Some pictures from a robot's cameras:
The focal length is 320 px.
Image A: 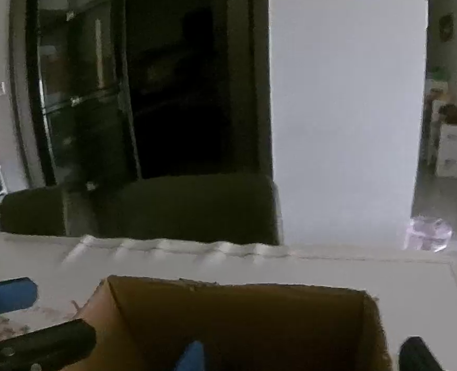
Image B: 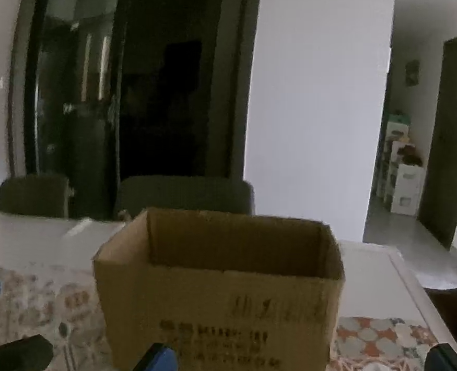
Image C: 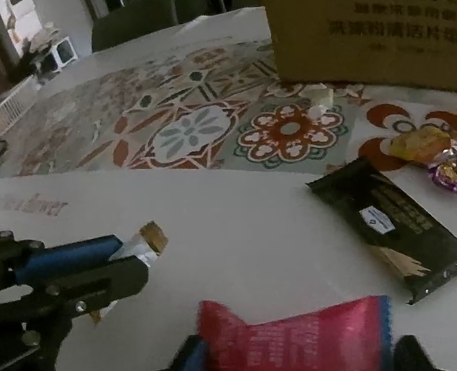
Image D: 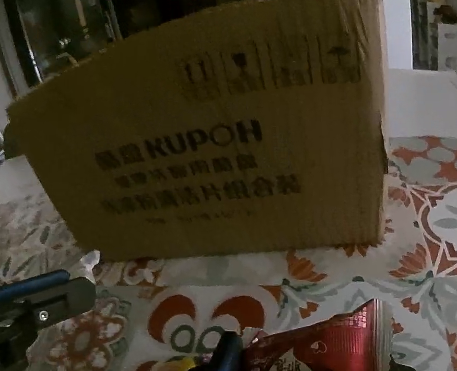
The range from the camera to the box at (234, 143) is 16 cm.
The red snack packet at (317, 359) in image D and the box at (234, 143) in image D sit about 11 cm from each other.
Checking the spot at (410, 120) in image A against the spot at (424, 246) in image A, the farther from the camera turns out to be the spot at (424, 246) in image A.
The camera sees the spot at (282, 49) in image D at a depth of 13 cm.
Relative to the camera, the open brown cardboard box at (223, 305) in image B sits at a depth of 26 cm.
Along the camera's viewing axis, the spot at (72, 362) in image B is 33 cm out.
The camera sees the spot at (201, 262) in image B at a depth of 41 cm.
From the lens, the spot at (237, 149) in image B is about 148 cm away.
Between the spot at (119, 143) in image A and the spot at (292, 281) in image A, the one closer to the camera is the spot at (292, 281) in image A.
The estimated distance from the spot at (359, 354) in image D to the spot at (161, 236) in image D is 16 cm.
